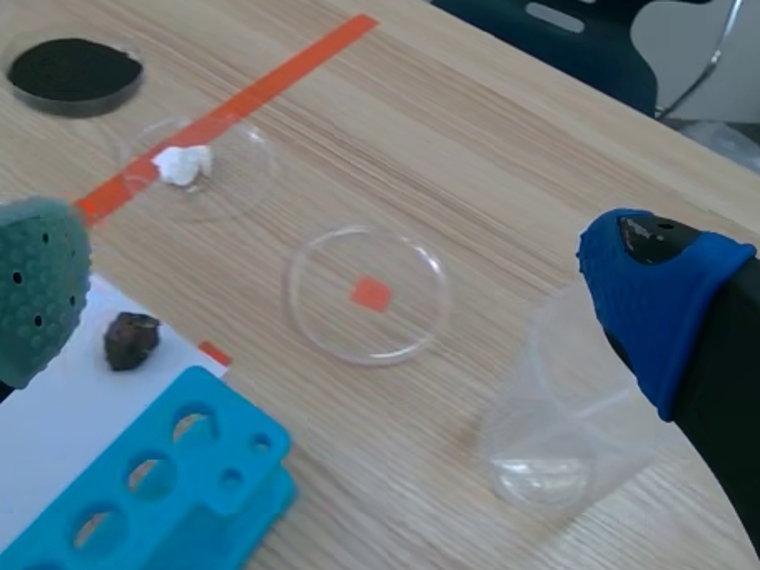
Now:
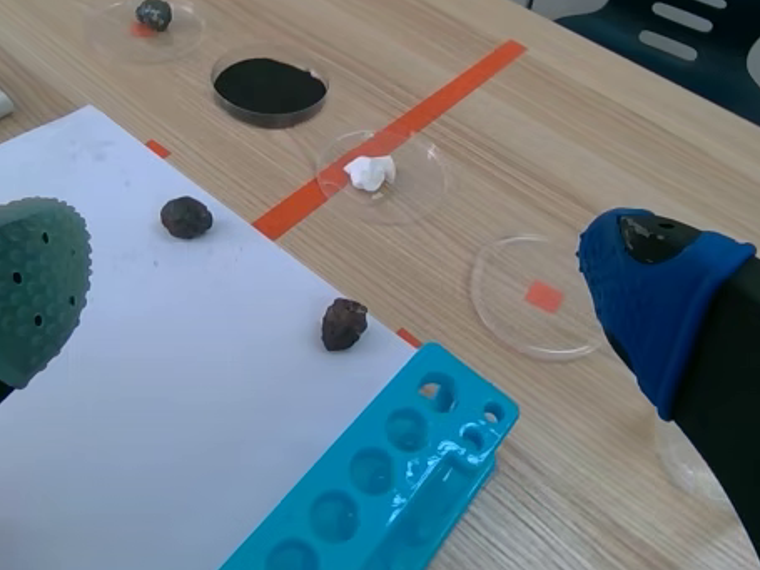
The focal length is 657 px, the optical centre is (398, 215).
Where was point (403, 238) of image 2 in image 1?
[216, 236]
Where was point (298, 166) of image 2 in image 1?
[100, 160]
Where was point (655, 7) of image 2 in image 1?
out of view
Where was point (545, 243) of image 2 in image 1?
[378, 234]
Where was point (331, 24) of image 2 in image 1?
out of view
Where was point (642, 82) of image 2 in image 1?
[498, 57]
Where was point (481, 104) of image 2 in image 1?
[321, 84]
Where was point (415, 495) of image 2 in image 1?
[153, 550]
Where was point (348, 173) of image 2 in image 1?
[157, 165]
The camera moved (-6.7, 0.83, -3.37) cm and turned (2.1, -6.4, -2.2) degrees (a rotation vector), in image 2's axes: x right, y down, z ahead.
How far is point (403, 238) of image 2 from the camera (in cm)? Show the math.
In image 1: (216, 236)
Lens distortion: small
Without the rotation = (216, 236) rotated by (-2.1, 6.4, 2.2) degrees = (292, 254)
Shift in x = 292 - 403 = -111 px
Pixels from centre = 292 - 398 = -106 px
Depth = (focal length * move right - pixels from centre * move ahead) / shift = (657 * (-6.7) - (-106) * (-3.37)) / (-111) = (-4401.9 - 357.22) / (-111) = -4759.12 / (-111) = 42.9 cm
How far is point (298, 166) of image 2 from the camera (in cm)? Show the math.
In image 1: (100, 160)
Lens distortion: small
Without the rotation = (100, 160) rotated by (-2.1, 6.4, 2.2) degrees = (187, 177)
Shift in x = 187 - 298 = -111 px
Pixels from centre = 187 - 398 = -211 px
Depth = (focal length * move right - pixels from centre * move ahead) / shift = (657 * (-6.7) - (-211) * (-3.37)) / (-111) = (-4401.9 - 711.07) / (-111) = -5112.97 / (-111) = 46.1 cm
